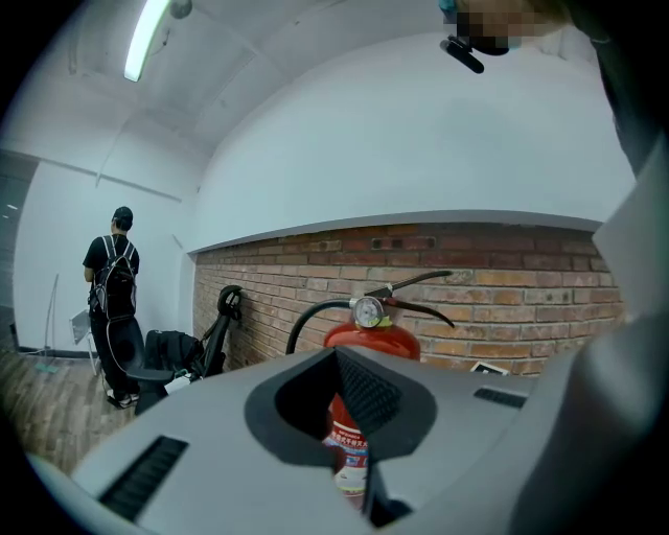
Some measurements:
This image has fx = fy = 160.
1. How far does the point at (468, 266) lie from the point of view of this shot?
The point at (468, 266) has a depth from the camera of 42.5cm.
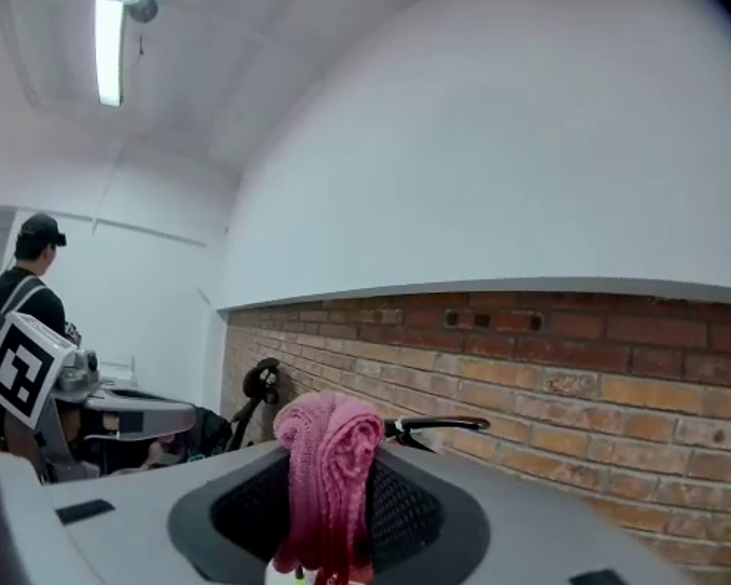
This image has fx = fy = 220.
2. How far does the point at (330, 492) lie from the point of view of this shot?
The point at (330, 492) has a depth from the camera of 6.5cm.
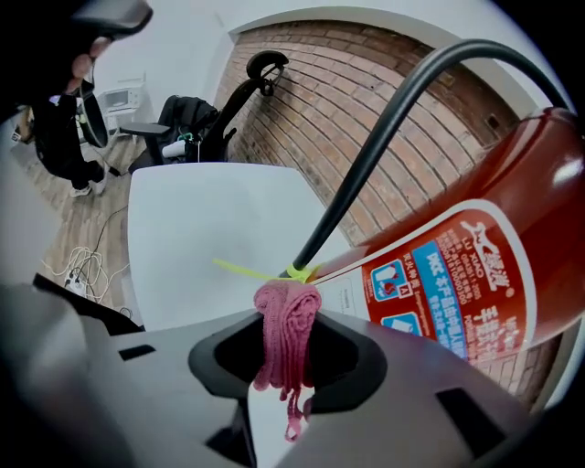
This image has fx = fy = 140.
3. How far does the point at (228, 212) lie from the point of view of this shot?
The point at (228, 212) has a depth from the camera of 31.2cm.
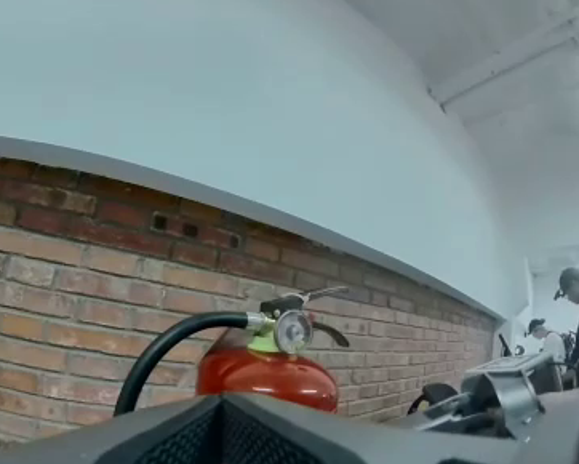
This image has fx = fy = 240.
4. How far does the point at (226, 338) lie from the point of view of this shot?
The point at (226, 338) has a depth from the camera of 20.1cm.
